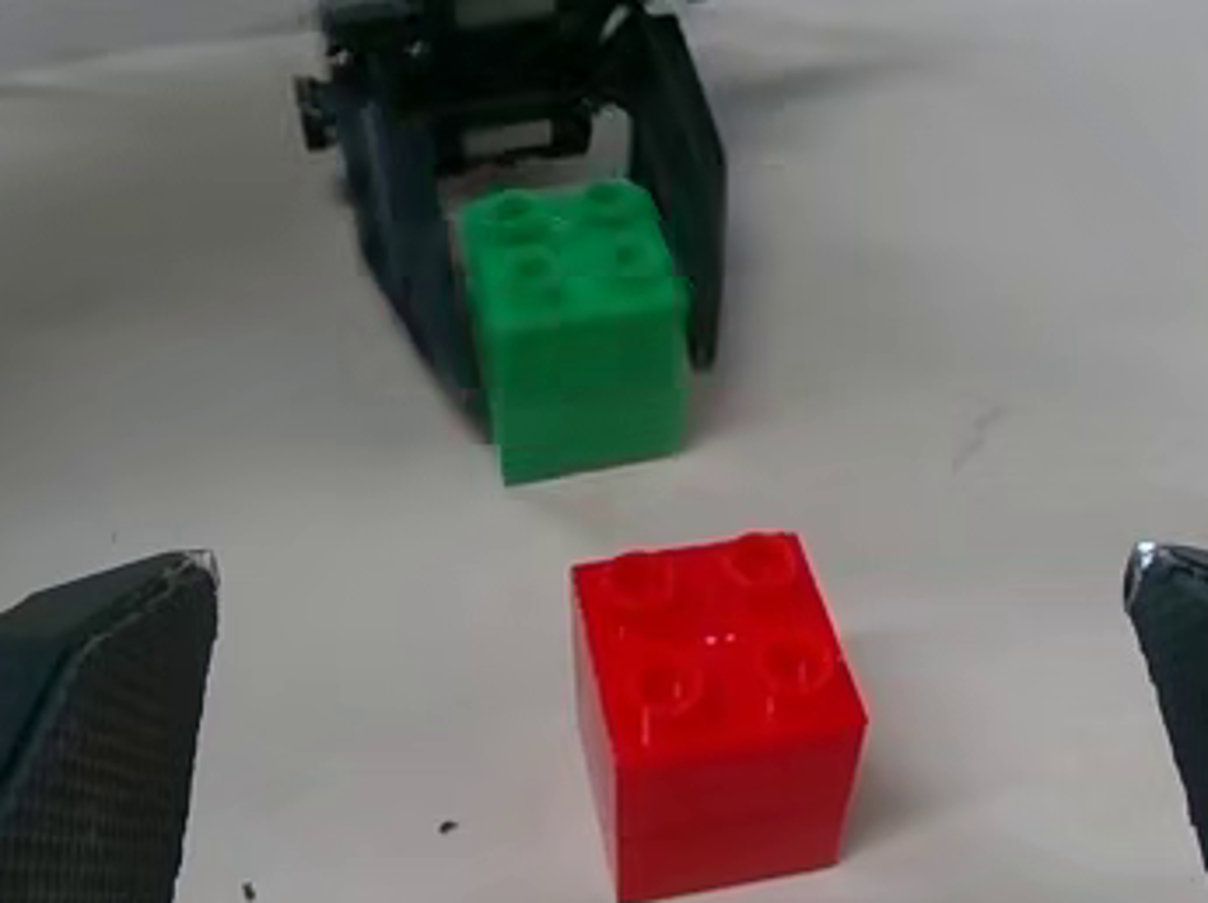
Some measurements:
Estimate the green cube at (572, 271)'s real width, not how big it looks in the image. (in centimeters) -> 3.3cm
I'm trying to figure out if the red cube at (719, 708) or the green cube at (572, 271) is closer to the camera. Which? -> the red cube
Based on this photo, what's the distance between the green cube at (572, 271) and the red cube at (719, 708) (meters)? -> 0.084m
